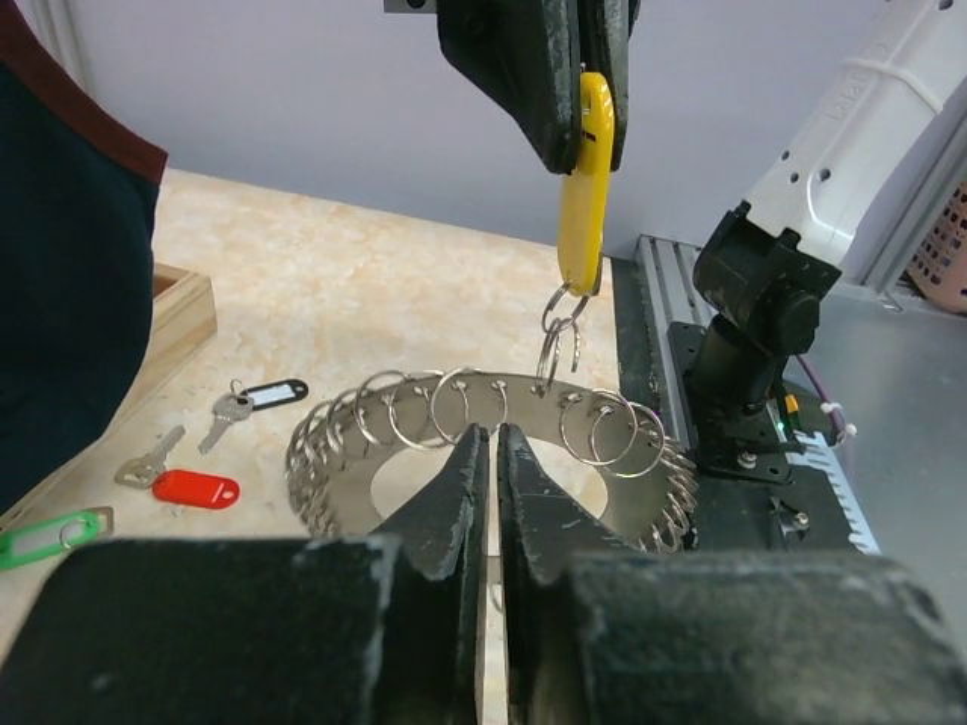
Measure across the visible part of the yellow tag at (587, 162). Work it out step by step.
Physical span ≈ 4.7 cm
Edge pixels: (574, 295), (597, 72)
Apparent span = √((597 − 574)² + (295 − 72)²) = 224 px
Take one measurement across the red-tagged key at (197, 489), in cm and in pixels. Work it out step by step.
Physical span ≈ 4.8 cm
Edge pixels: (154, 482), (237, 496)
Apparent span = √((237 − 154)² + (496 − 482)²) = 84 px
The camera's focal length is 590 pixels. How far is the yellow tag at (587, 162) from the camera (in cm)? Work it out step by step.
Depth = focal length × physical span ÷ apparent span = 590 × 4.7 ÷ 224 = 12.4 cm
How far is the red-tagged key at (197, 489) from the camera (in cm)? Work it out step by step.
Depth = focal length × physical span ÷ apparent span = 590 × 4.8 ÷ 84 = 33.7 cm
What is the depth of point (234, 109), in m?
0.726
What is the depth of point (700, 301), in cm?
64.2
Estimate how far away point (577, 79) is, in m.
0.122
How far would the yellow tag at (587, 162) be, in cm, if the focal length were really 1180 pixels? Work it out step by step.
Depth = focal length × physical span ÷ apparent span = 1180 × 4.7 ÷ 224 = 24.8 cm
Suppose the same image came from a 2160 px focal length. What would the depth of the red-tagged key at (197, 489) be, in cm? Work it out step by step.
Depth = focal length × physical span ÷ apparent span = 2160 × 4.8 ÷ 84 = 123.4 cm
